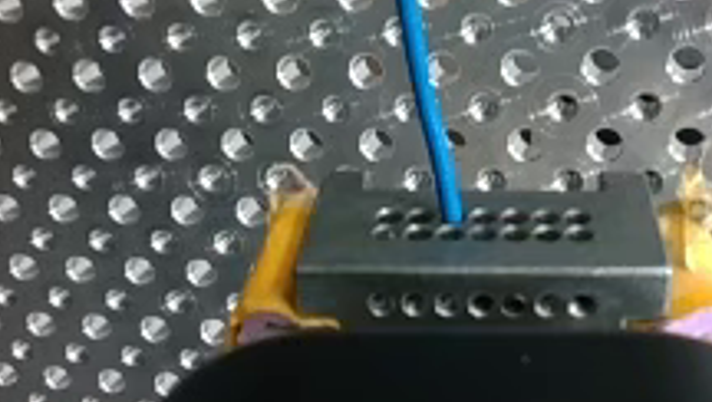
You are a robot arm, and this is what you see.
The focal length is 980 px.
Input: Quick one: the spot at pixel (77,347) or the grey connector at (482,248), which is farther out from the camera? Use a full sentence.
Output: For the grey connector at (482,248) versus the spot at pixel (77,347), the deeper object is the spot at pixel (77,347).
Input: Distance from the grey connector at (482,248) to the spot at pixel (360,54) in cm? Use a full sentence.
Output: Going straight from the spot at pixel (360,54) to the grey connector at (482,248) covers 14.3 centimetres.
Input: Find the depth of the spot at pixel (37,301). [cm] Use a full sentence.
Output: From where the picture was taken, the spot at pixel (37,301) is about 32.6 centimetres away.
